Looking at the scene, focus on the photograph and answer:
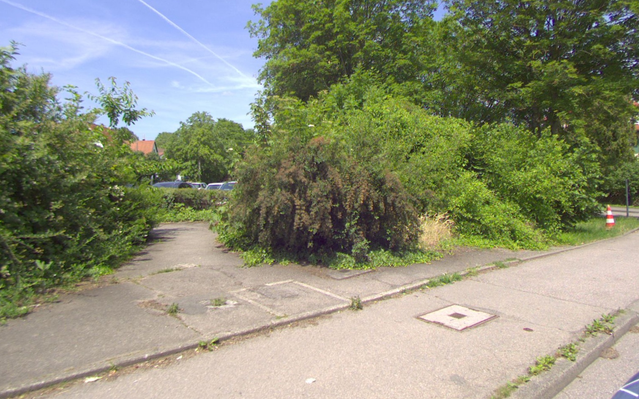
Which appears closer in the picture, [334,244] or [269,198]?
[269,198]

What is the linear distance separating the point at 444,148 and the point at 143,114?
7.43 meters

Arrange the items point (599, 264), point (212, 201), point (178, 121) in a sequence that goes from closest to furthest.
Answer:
point (212, 201) < point (599, 264) < point (178, 121)

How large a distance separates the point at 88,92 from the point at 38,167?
16.9ft

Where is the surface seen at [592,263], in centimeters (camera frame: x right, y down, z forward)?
(461, 103, 743)

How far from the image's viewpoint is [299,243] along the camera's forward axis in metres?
6.51

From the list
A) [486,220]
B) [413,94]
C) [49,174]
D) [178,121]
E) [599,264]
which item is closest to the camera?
[49,174]

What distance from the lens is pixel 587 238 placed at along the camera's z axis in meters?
10.5

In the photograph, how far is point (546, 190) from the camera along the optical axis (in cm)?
1008

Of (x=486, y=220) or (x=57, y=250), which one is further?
(x=486, y=220)

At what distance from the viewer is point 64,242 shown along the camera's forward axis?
558cm

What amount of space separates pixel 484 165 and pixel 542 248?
12.8 ft

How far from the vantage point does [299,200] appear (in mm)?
5862

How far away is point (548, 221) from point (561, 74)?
8.26 metres

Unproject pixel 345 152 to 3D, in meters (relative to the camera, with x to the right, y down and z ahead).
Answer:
(0.44, -0.79, 7.32)

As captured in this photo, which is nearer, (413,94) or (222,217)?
(222,217)

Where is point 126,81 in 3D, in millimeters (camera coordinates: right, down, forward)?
(-4713, -2777, 9913)

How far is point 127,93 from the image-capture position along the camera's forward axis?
10327 mm

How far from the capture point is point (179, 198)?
15.4 m

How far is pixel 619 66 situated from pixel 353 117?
15238 mm

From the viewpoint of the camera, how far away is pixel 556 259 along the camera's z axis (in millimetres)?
7595

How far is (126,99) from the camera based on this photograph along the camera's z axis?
991 centimetres

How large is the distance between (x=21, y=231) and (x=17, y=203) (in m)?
0.46
